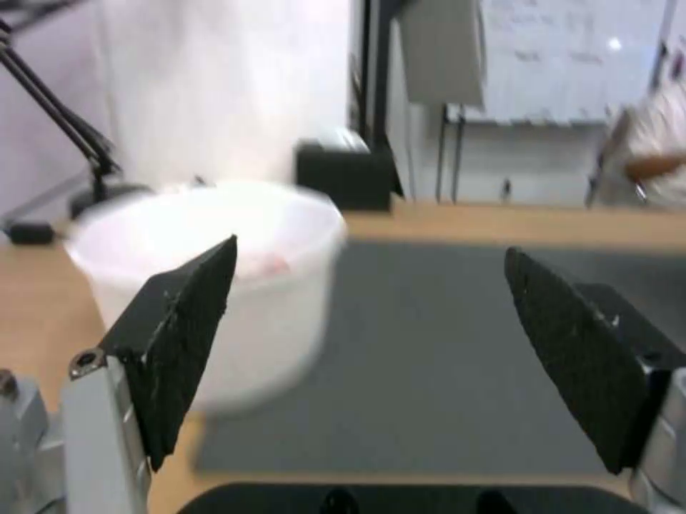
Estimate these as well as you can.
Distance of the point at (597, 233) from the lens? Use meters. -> 0.67m
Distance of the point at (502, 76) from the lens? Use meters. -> 2.67m
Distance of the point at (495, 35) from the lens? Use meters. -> 2.60m
